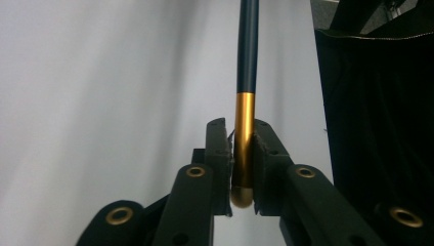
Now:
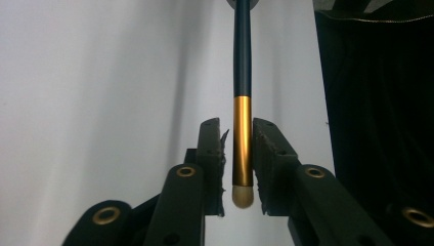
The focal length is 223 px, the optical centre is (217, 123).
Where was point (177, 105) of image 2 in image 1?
[170, 101]
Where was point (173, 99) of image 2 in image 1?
[166, 96]
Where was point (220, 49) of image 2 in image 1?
[218, 50]
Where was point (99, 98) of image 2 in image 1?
[88, 89]
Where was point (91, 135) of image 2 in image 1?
[74, 126]
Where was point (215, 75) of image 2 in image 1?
[211, 74]
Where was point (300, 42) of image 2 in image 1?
[299, 49]
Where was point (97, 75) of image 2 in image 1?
[89, 66]
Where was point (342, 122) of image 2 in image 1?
[340, 135]
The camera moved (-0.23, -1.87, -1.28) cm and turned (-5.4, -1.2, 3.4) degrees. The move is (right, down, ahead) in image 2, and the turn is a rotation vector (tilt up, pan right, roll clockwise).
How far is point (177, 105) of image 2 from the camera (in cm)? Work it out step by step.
Match in image 1: (170, 101)
Lens distortion: small
Without the rotation = (170, 101) rotated by (5.4, 1.2, -3.4) degrees = (172, 82)
Shift in y = 82 - 105 = -23 px
Pixels from centre = 82 - 123 = -41 px
Depth = (focal length * move down - pixels from centre * move ahead) / shift = (223 * (-1.87) - (-41) * (-1.28)) / (-23) = (-417.01 - 52.48) / (-23) = -469.49 / (-23) = 20.4 cm
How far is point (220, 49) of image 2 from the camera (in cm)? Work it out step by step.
Match in image 1: (218, 50)
Lens distortion: small
Without the rotation = (218, 50) rotated by (5.4, 1.2, -3.4) degrees = (218, 26)
Shift in y = 26 - 49 = -23 px
Pixels from centre = 26 - 123 = -97 px
Depth = (focal length * move down - pixels from centre * move ahead) / shift = (223 * (-1.87) - (-97) * (-1.28)) / (-23) = (-417.01 - 124.16) / (-23) = -541.17 / (-23) = 23.5 cm
